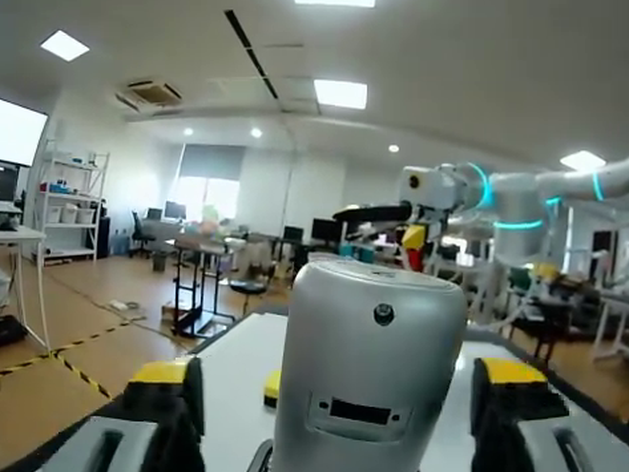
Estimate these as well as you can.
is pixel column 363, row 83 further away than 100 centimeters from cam Yes.
